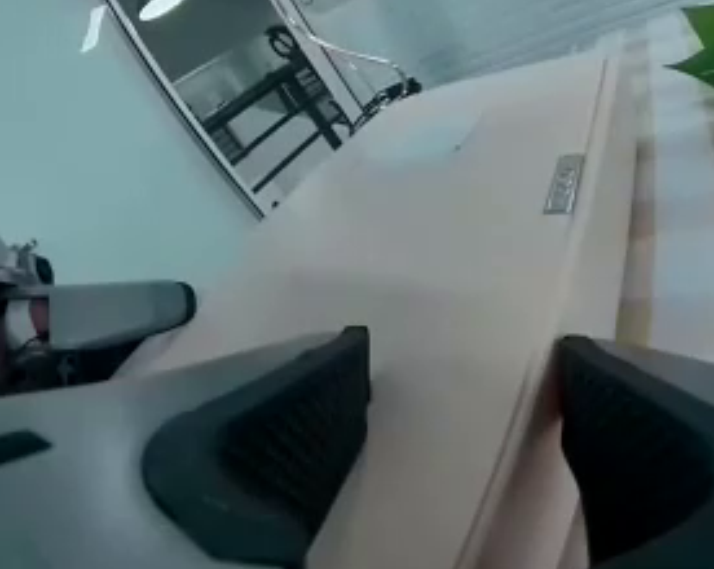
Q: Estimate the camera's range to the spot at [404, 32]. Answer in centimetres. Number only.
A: 58.1
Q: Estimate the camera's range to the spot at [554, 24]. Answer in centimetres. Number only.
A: 42.6
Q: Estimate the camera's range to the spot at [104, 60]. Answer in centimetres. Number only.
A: 124.8
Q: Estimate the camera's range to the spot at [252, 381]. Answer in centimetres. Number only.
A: 8.2
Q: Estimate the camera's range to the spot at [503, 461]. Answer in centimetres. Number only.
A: 9.1
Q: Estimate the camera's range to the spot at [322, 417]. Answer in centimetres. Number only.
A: 9.4
